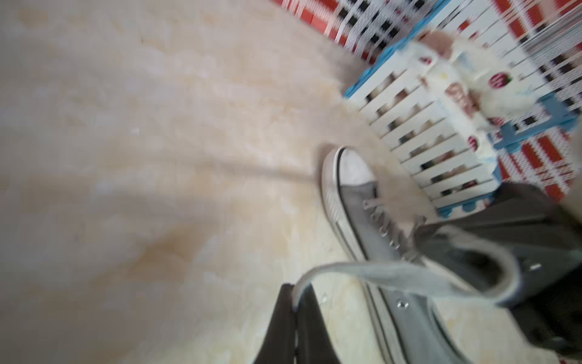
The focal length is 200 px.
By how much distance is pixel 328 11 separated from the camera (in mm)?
465

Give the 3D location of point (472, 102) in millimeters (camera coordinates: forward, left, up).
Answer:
(480, -421, 171)

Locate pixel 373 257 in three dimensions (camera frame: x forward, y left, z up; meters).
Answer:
(0.215, -0.083, -0.076)

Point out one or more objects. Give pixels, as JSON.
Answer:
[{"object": "lace", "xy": [377, 272]}]

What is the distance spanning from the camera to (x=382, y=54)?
0.317 meters

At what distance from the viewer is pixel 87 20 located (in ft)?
0.602

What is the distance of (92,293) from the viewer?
4.82 inches

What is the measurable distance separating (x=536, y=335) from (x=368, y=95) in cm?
34.0

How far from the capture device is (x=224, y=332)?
0.490 ft

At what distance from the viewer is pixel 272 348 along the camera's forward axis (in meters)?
0.060

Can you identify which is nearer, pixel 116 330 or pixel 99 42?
pixel 116 330

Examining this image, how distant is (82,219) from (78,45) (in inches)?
5.62

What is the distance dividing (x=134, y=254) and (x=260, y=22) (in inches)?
13.75

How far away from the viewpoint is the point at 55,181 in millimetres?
133

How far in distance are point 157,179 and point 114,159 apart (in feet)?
0.101

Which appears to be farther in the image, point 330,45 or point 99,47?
point 330,45

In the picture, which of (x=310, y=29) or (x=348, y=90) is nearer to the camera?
(x=348, y=90)

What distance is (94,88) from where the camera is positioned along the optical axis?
0.165 meters
